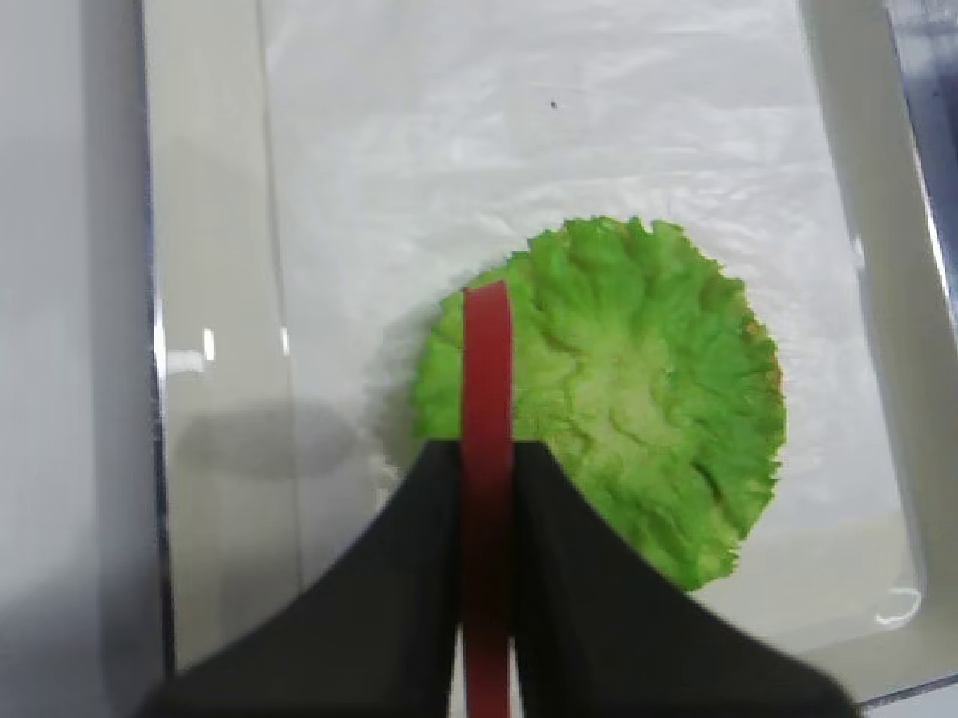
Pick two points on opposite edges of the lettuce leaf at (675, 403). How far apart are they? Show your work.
Real span ~ 10.7 cm
Edges: (515, 254), (772, 493)
Span in the image = sqrt((772 - 515)**2 + (493 - 254)**2) = 351 px
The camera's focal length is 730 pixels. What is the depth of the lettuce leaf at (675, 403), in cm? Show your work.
Depth = focal length * real span / span in the image = 730 * 10.7 / 351 = 22.3 cm
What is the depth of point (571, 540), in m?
0.085
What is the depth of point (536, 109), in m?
0.252
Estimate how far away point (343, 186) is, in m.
0.233
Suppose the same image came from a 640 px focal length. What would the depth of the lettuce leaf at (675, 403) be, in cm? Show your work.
Depth = focal length * real span / span in the image = 640 * 10.7 / 351 = 19.5 cm
